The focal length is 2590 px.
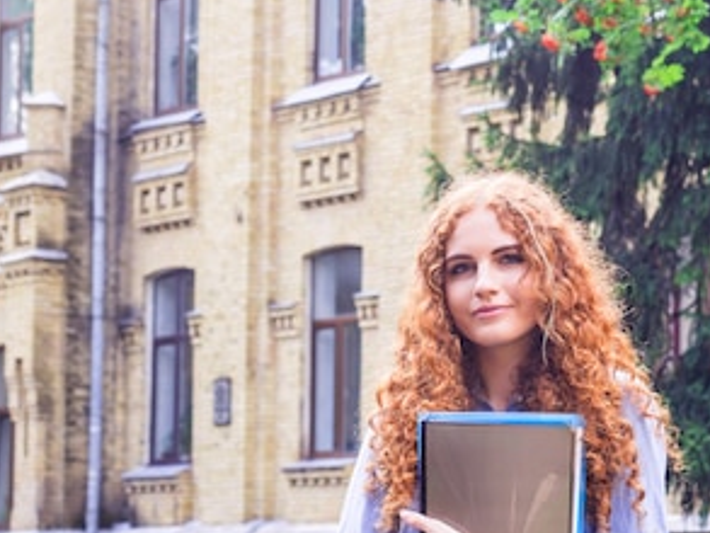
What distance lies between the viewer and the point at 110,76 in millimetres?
30083

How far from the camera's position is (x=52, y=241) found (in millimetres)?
29599

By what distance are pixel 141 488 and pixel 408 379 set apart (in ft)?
83.5

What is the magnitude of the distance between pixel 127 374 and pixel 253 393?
2588mm

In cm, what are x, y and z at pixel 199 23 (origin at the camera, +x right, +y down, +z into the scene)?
(-174, -274, 2909)

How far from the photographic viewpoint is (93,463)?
29.4m

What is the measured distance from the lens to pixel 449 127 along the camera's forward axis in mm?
25539

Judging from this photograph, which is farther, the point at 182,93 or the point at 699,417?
the point at 182,93

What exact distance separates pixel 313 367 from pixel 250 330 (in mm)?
896

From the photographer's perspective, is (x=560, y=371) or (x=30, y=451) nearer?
(x=560, y=371)

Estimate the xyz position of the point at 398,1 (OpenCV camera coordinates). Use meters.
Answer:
(0.44, -2.69, 26.23)

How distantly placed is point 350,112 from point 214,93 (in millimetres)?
2376

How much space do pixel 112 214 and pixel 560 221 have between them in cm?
2627

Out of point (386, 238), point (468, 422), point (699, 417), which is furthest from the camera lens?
point (386, 238)

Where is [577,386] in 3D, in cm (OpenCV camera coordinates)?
(32, 17, 379)

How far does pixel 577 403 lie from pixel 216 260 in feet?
80.7

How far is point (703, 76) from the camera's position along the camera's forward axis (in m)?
16.2

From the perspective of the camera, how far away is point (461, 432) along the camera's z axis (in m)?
3.70

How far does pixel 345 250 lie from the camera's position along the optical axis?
27068 mm

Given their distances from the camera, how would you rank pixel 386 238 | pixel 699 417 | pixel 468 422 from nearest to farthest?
pixel 468 422 < pixel 699 417 < pixel 386 238

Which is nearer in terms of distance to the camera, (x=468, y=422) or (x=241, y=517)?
(x=468, y=422)

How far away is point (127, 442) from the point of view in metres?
29.7

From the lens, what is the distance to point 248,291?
91.0ft
